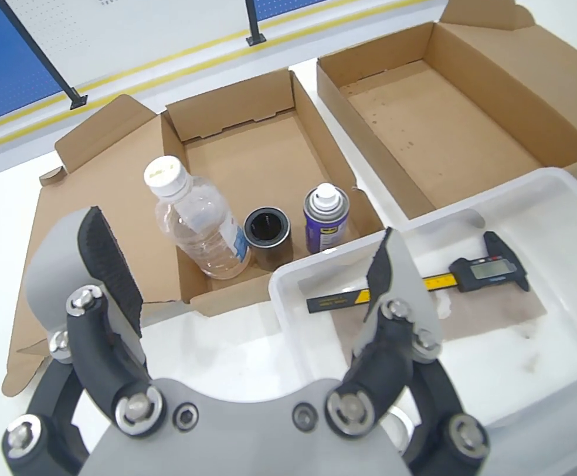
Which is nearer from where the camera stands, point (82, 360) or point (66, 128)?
point (82, 360)

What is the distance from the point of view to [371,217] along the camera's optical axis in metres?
0.32

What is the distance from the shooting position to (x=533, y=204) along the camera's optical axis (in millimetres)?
314

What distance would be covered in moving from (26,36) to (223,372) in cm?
248.6

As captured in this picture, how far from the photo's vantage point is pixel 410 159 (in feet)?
1.34

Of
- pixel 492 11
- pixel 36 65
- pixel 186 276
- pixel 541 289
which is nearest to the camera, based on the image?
pixel 186 276

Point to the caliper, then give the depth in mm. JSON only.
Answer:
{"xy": [490, 271], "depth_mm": 316}

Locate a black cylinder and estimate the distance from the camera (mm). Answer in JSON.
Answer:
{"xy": [268, 236], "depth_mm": 318}

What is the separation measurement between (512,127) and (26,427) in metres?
0.55

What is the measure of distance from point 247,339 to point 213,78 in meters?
2.06

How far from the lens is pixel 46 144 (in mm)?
1776

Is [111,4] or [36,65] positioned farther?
[36,65]

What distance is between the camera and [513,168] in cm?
39.0

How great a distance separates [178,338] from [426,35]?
0.60m

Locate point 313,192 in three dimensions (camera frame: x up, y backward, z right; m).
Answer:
(0.044, -0.274, 0.024)

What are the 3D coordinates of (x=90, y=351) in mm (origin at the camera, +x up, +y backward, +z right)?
(-30, -69, -52)

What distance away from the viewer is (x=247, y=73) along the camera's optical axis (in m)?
1.86

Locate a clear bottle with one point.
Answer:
(199, 236)

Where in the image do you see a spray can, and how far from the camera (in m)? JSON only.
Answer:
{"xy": [327, 221], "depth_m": 0.271}

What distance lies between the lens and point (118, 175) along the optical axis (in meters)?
0.39

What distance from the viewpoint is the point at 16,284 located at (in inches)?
14.42
